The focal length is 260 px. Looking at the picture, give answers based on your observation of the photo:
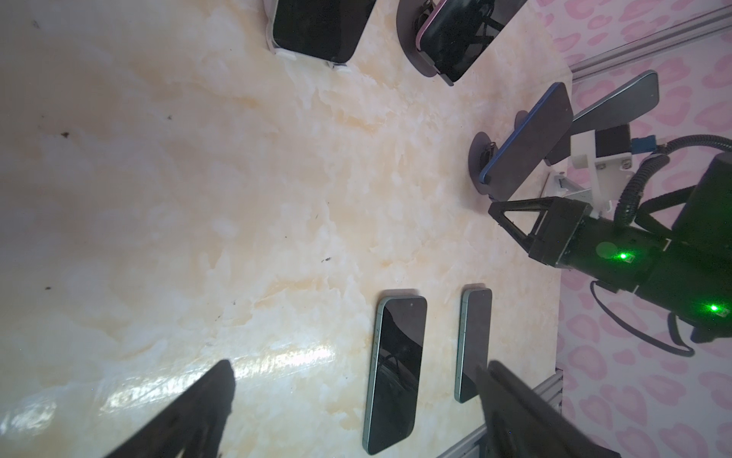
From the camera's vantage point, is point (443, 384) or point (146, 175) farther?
point (443, 384)

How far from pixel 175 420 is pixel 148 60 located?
17.8 centimetres

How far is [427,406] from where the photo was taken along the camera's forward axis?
1.043 feet

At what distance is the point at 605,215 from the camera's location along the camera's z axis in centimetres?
27.6

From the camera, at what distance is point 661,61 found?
0.572 m

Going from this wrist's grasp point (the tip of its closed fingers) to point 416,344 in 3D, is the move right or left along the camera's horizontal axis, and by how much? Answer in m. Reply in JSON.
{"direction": "right", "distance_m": 0.069}

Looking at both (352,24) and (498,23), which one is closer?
(352,24)

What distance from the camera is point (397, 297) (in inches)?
10.60

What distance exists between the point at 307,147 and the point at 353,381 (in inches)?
8.10

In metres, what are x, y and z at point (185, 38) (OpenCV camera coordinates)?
(-0.107, -0.112, 0.161)

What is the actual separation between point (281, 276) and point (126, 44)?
160mm

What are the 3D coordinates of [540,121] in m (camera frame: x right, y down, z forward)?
(0.237, -0.130, 0.329)

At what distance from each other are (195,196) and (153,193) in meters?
0.021

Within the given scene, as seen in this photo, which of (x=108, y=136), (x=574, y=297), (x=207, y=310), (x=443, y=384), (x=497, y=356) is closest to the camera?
(x=108, y=136)

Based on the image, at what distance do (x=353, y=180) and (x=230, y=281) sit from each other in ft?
0.429

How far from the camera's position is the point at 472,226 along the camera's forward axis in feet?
1.223

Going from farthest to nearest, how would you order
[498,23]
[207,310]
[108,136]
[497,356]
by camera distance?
[497,356] → [498,23] → [207,310] → [108,136]

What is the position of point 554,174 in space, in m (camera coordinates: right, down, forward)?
(0.438, -0.113, 0.563)

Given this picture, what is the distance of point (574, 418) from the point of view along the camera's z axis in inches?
25.12

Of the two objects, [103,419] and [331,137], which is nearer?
[103,419]

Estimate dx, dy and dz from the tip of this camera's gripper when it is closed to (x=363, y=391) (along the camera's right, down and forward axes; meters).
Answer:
(0.008, 0.099, 0.159)

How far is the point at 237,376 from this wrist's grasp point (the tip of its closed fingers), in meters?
0.130

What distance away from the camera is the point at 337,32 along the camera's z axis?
0.193 metres

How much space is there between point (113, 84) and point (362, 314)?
23.4 centimetres

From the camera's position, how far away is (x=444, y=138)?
0.326 m

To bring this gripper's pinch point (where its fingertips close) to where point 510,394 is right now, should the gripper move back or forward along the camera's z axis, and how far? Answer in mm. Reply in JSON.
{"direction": "back", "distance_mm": 18}

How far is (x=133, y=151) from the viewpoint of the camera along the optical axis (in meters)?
0.147
